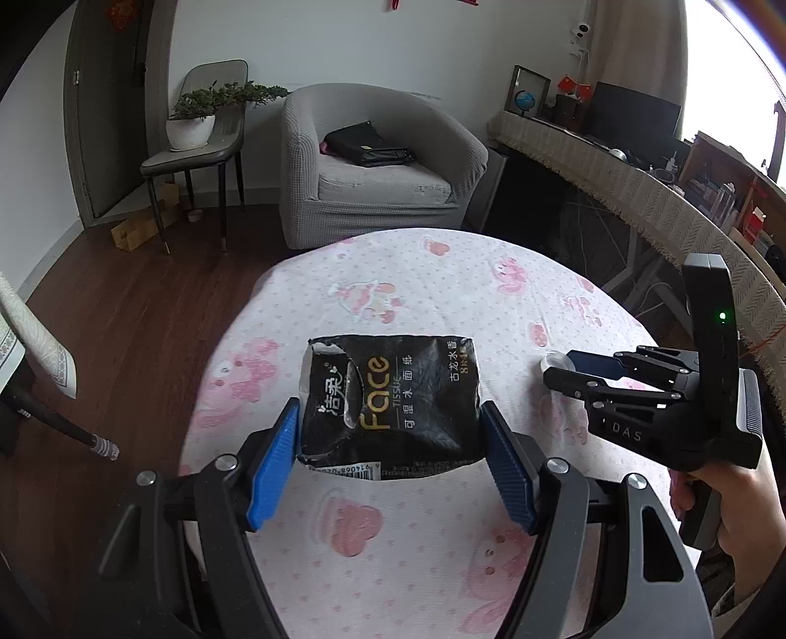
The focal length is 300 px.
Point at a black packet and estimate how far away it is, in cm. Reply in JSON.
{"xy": [388, 407], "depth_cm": 10.9}
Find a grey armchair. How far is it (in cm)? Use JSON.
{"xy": [331, 200], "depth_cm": 89.0}
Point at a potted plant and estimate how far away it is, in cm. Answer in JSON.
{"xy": [189, 127], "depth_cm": 78.4}
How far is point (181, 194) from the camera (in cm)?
123.1
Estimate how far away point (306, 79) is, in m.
1.016
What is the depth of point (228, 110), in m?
0.941
